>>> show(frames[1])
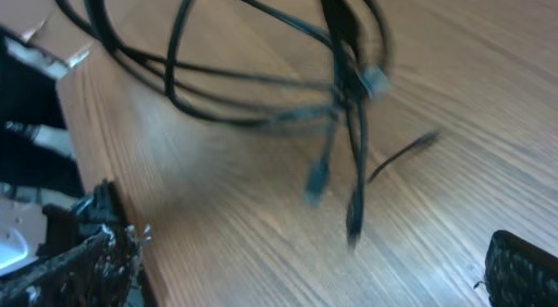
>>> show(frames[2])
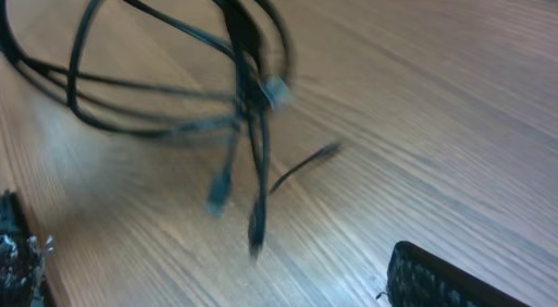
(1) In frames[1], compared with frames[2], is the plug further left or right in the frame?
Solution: right
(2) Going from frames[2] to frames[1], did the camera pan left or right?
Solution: left
